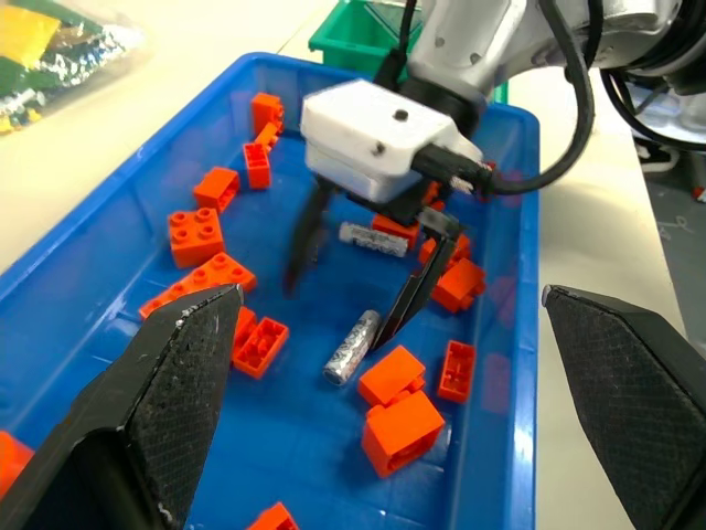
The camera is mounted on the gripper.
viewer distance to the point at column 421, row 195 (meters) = 0.220
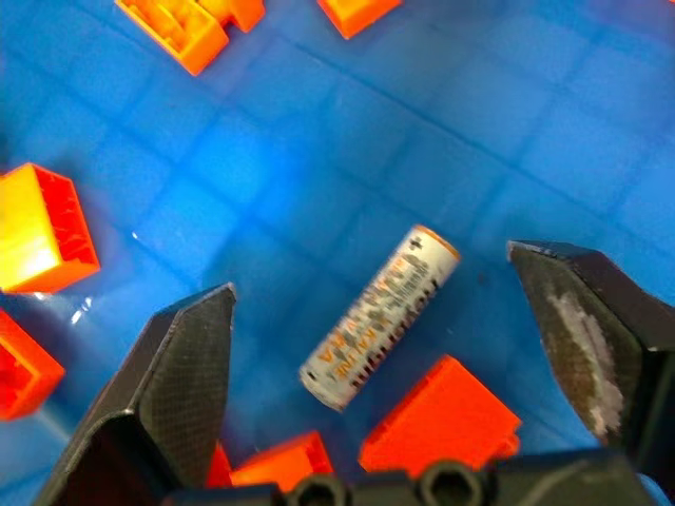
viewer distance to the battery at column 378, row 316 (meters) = 0.103
